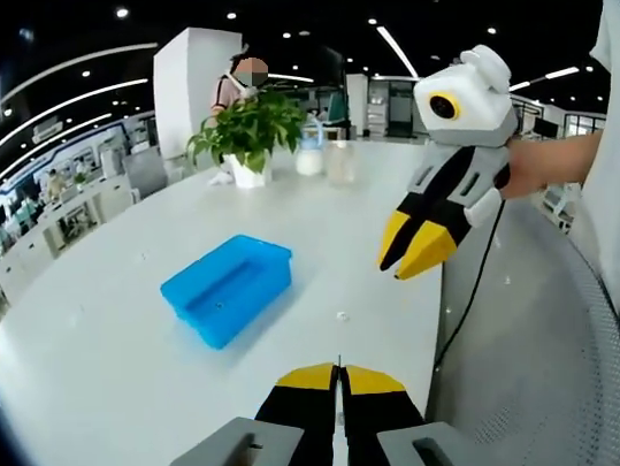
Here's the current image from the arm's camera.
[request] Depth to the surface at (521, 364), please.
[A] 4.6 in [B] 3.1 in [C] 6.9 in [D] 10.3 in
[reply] C
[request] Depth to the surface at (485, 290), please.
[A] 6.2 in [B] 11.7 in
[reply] B
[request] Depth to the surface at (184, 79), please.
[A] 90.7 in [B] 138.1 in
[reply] A
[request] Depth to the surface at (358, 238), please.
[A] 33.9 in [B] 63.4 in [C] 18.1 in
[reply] C
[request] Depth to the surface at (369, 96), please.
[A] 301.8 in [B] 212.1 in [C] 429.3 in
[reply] B
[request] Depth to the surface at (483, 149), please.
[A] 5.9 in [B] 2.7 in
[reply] A
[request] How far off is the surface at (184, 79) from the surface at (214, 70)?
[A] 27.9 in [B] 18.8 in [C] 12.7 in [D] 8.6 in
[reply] B
